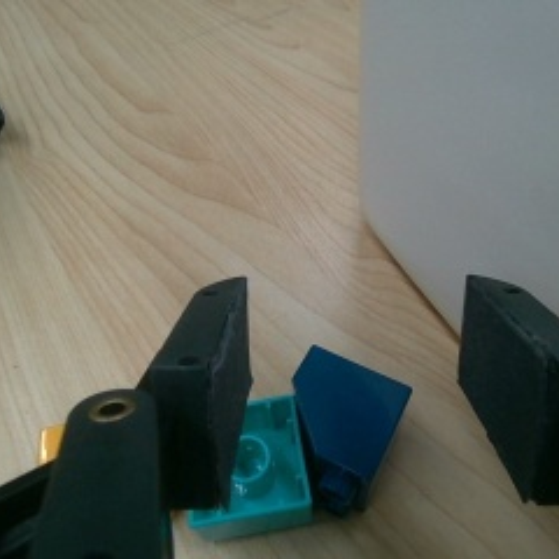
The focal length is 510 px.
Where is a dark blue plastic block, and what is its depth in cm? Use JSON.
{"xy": [350, 399], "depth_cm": 13.9}
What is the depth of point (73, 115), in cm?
27.8
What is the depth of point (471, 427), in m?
0.165
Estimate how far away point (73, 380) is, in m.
0.178
